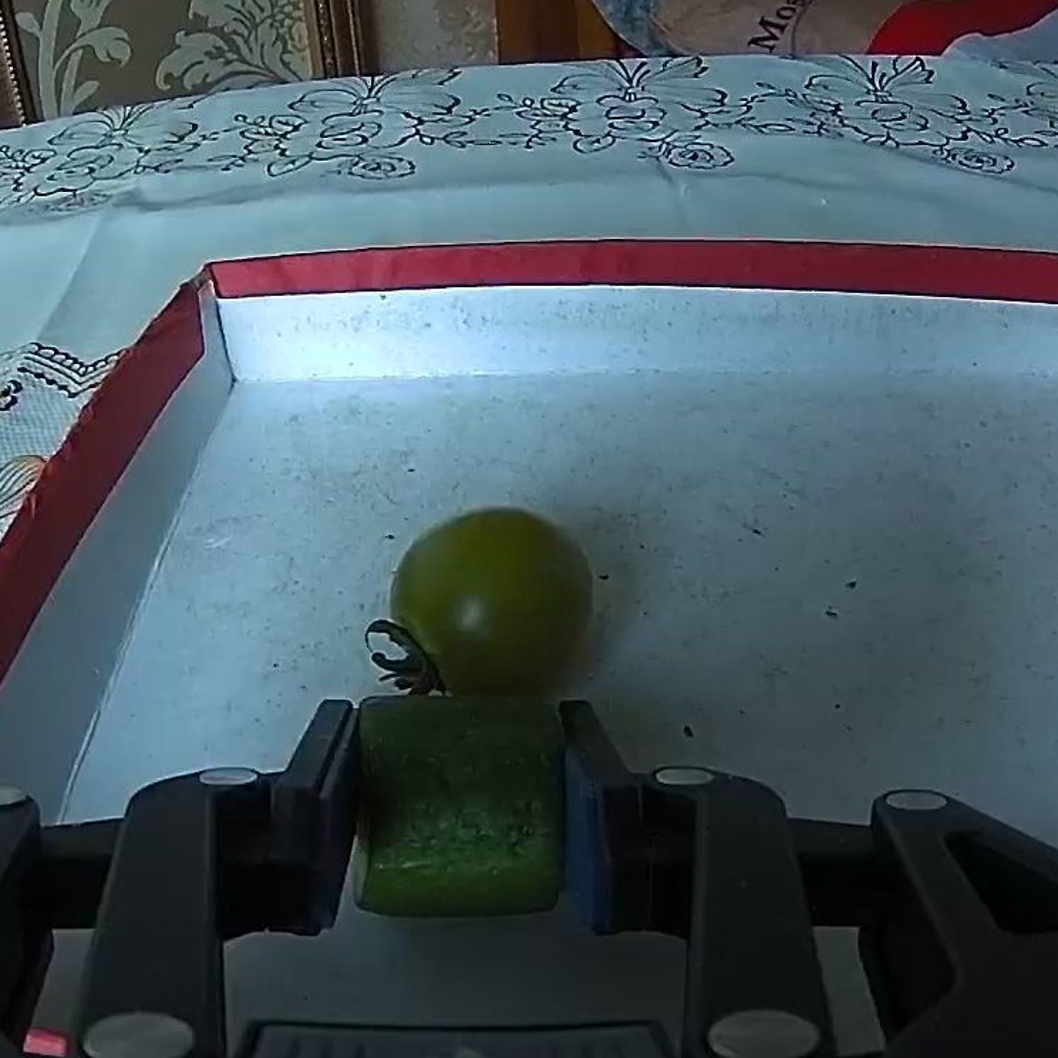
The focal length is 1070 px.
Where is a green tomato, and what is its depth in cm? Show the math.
Position in the image: (492, 593)
Edges: (390, 602), (592, 602)
Size in pixels = 592 - 390 = 202 px
Real size ≈ 3.4 cm
Depth = focal length × real size / size in pixels = 1070 × 3.4 / 202 = 18.0 cm
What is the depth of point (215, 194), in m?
0.391
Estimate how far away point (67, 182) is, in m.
0.425
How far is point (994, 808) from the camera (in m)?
0.157
